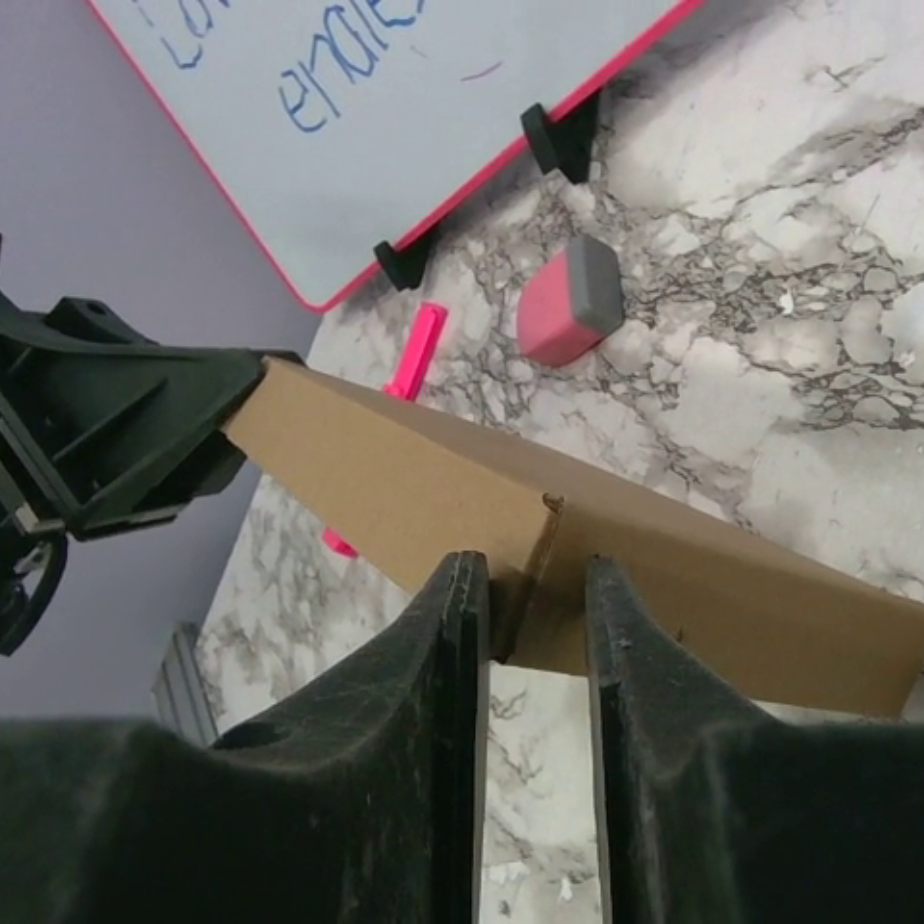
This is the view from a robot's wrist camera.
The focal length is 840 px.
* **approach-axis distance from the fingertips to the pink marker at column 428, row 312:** 31 cm.
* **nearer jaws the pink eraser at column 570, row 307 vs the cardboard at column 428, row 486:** The cardboard.
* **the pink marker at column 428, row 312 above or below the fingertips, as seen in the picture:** Above.
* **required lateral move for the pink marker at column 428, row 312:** Left.
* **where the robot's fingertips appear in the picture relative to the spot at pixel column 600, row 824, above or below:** Above.
